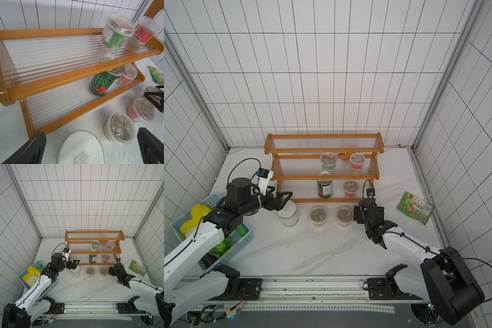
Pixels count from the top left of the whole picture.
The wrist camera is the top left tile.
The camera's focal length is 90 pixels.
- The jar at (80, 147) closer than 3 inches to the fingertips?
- No
